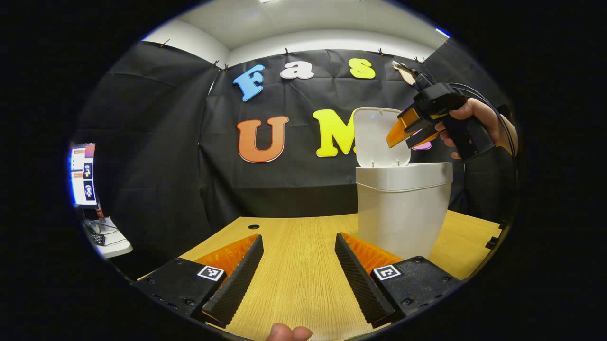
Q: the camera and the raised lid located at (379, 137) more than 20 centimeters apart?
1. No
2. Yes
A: 2.
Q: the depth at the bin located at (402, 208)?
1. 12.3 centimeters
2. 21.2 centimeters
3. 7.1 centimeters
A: 2.
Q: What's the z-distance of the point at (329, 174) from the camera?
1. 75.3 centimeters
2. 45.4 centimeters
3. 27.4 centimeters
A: 1.
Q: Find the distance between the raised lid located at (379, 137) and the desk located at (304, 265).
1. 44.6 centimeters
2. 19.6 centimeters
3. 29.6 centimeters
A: 1.
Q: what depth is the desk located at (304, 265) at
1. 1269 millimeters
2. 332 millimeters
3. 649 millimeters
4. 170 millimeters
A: 2.
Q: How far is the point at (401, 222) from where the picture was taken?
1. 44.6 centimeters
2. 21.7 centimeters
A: 2.
